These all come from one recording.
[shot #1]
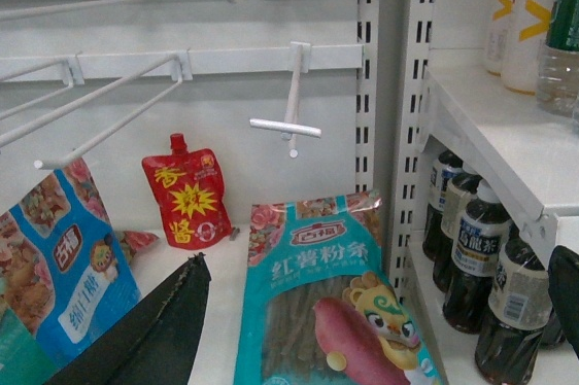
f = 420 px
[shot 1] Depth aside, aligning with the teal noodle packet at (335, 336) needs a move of 11 millimeters left and 268 millimeters down.
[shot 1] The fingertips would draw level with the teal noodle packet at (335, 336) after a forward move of 196 millimeters.
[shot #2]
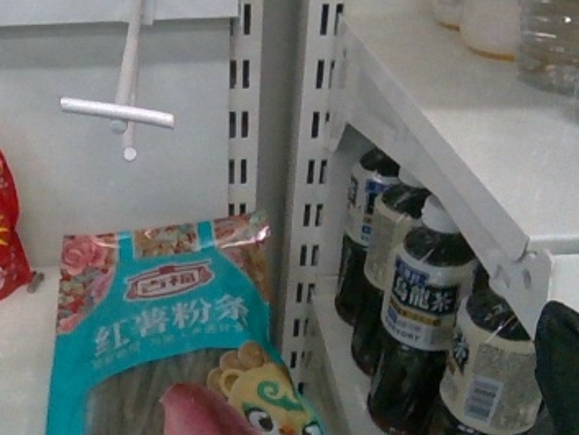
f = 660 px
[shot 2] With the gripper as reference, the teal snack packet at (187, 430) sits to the left.
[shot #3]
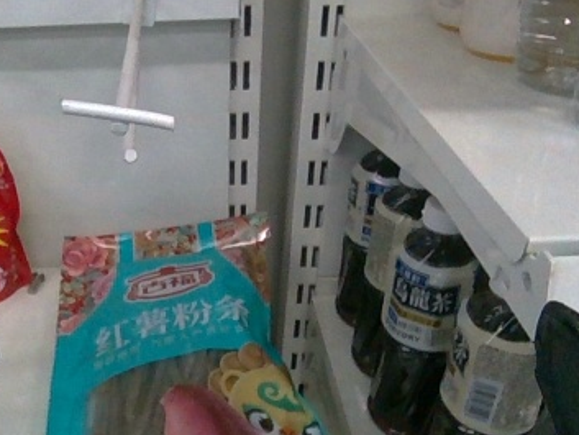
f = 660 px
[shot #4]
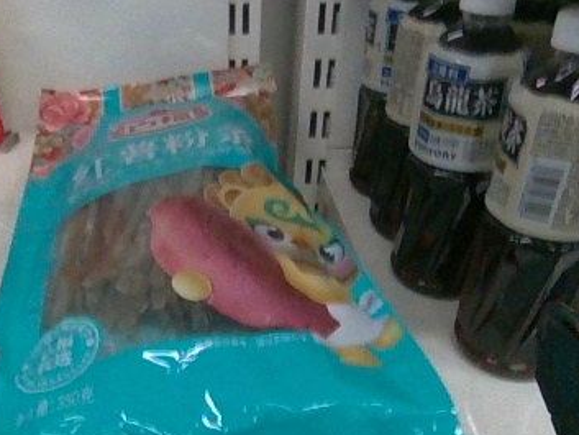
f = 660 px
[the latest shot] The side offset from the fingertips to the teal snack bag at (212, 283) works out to 3 millimeters left.
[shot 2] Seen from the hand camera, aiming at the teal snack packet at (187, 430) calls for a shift down.
